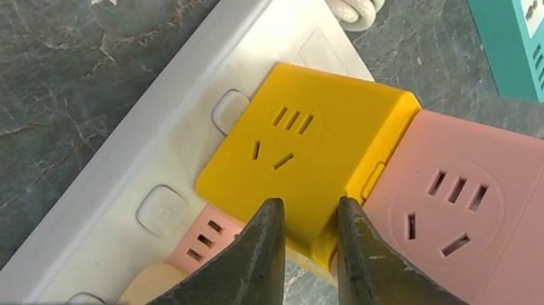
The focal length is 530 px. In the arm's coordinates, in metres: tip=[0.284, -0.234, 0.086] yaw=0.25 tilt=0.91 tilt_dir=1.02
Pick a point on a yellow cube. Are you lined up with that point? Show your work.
Yellow cube: pixel (308, 147)
Where the gripper would land if lowered straight down: (244, 181)
Error right in the image: about 0.012 m
Error up in the image: about 0.012 m
Image right, in the arm's axes = (cos(yaw), sin(yaw)) = (cos(0.25), sin(0.25)) = (0.969, 0.247)
Image up, in the arm's axes = (-sin(yaw), cos(yaw)) = (-0.247, 0.969)
Move = error right * image right + error up * image up = 0.012 * (0.969, 0.247) + 0.012 * (-0.247, 0.969) = (0.009, 0.015) m
Goal = tip + move = (0.284, -0.234) + (0.009, 0.015) = (0.293, -0.219) m
Distance to move = sqrt(0.009^2 + 0.015^2) = 0.017 m
Lined up (within 0.02 m)? 0.017 < 0.02, so yes
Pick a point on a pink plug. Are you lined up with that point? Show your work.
Pink plug: pixel (498, 205)
Where the gripper would land if lowered straight down: (244, 181)
Error right in the image: about 0.025 m
Error up in the image: about 0.007 m, after correcting for the viewing angle (in raw pixels, the point is below the landing spot)
Image right, in the arm's axes = (cos(yaw), sin(yaw)) = (cos(0.25), sin(0.25)) = (0.969, 0.247)
Image up, in the arm's axes = (-sin(yaw), cos(yaw)) = (-0.247, 0.969)
Move = error right * image right + error up * image up = 0.025 * (0.969, 0.247) + 0.007 * (-0.247, 0.969) = (0.022, 0.013) m
Goal = tip + move = (0.284, -0.234) + (0.022, 0.013) = (0.306, -0.221) m
Distance to move = sqrt(0.022^2 + 0.013^2) = 0.026 m
Lined up (within 0.02 m)? 0.026 >= 0.02, so no
